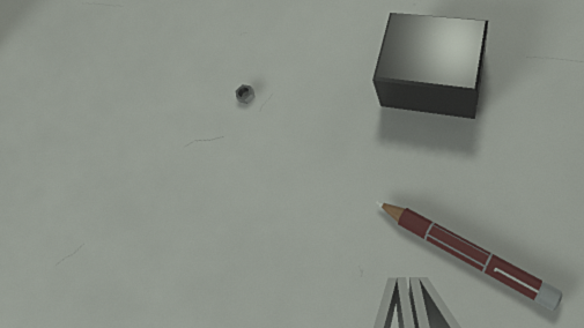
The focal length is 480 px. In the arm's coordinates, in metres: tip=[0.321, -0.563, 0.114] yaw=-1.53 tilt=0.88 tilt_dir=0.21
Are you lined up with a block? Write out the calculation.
Block: at (431, 64)
Spot straight below the gripper: (436, 326)
Error right in the image ≈ 0.009 m
Error up in the image ≈ 0.116 m
Image right, in the arm's axes = (cos(yaw), sin(yaw)) = (cos(-1.53), sin(-1.53)) = (0.041, -0.999)
Image up, in the arm's axes = (-sin(yaw), cos(yaw)) = (0.999, 0.041)
Move = error right × image right + error up × image up = 0.009 × (0.041, -0.999) + 0.116 × (0.999, 0.041) = (0.116, -0.004) m
Goal = tip + move = (0.321, -0.563) + (0.116, -0.004) = (0.437, -0.567) m
Length of the move = √(0.116² + (-0.004)²) = 0.116 m
Lined up (within 0.02 m)? 0.116 ≥ 0.02, so no
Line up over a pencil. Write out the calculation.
Pencil: at (475, 256)
Spot straight below the gripper: (436, 326)
Error right in the image ≈ 0.019 m
Error up in the image ≈ 0.027 m
Image right, in the arm's axes = (cos(yaw), sin(yaw)) = (cos(-1.53), sin(-1.53)) = (0.041, -0.999)
Image up, in the arm's axes = (-sin(yaw), cos(yaw)) = (0.999, 0.041)
Move = error right × image right + error up × image up = 0.019 × (0.041, -0.999) + 0.027 × (0.999, 0.041) = (0.028, -0.018) m
Goal = tip + move = (0.321, -0.563) + (0.028, -0.018) = (0.349, -0.581) m
Length of the move = √(0.028² + (-0.018)²) = 0.033 m
Lined up already (within 0.02 m)? 0.033 ≥ 0.02, so no
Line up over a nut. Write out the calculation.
Nut: at (242, 91)
Spot straight below the gripper: (436, 326)
Error right in the image ≈ -0.103 m
Error up in the image ≈ 0.129 m
Image right, in the arm's axes = (cos(yaw), sin(yaw)) = (cos(-1.53), sin(-1.53)) = (0.041, -0.999)
Image up, in the arm's axes = (-sin(yaw), cos(yaw)) = (0.999, 0.041)
Move = error right × image right + error up × image up = -0.103 × (0.041, -0.999) + 0.129 × (0.999, 0.041) = (0.125, 0.108) m
Goal = tip + move = (0.321, -0.563) + (0.125, 0.108) = (0.446, -0.455) m
Length of the move = √(0.125² + 0.108²) = 0.165 m
Lined up already (within 0.02 m)? 0.165 ≥ 0.02, so no
